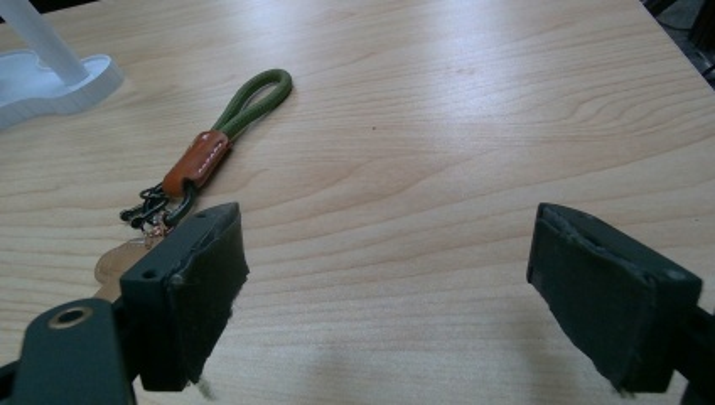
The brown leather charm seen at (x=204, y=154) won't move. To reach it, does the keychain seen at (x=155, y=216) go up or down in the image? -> up
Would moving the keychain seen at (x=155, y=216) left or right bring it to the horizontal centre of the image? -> right
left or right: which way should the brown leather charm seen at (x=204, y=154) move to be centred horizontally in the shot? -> right
